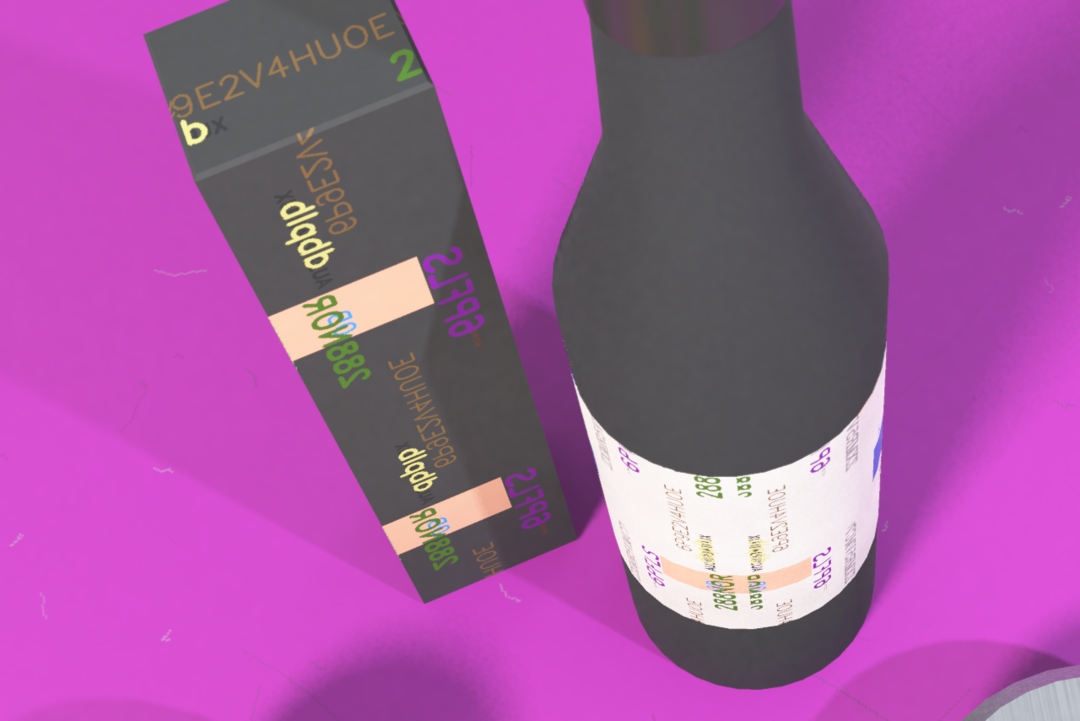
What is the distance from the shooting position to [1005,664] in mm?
403

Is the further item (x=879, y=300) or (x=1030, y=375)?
(x=1030, y=375)

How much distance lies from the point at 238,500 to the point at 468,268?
6.20 inches

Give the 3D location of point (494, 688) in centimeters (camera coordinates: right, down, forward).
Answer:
(-1.1, 8.0, 41.8)

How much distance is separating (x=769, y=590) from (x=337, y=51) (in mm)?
147

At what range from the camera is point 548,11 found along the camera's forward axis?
52.6 centimetres

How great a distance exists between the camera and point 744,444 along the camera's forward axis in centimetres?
30.0

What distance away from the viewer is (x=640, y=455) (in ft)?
1.031

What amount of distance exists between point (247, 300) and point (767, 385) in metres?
0.236

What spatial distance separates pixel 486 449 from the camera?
38.1 centimetres

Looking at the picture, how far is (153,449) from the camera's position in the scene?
0.467 m

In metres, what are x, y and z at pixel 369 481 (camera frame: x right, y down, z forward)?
(-0.037, 0.026, 0.373)

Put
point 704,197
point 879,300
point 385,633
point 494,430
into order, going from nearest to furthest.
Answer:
point 704,197, point 879,300, point 494,430, point 385,633

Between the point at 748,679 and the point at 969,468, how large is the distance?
0.080 m

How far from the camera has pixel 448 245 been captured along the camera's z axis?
1.035 feet

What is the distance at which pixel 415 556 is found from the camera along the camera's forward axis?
0.409 metres

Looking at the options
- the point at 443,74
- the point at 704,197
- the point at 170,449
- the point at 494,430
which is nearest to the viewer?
the point at 704,197

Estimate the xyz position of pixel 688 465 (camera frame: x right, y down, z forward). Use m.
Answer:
(0.027, 0.019, 0.309)

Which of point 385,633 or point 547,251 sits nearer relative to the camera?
point 385,633

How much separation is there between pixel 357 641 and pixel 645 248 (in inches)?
7.53

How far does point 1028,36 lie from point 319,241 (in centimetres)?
27.3

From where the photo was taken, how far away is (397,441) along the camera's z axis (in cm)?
36.4
